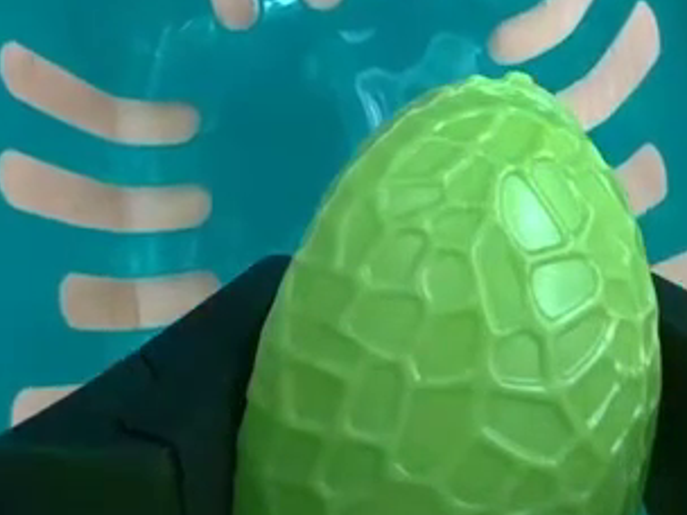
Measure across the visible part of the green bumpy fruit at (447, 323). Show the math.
Real size ≈ 4.1 cm
Edges: (267, 323), (656, 323)
Size in the image = 656 − 267 = 389 px
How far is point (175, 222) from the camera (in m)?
0.209
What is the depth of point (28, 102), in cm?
17.2
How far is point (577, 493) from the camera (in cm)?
6.9
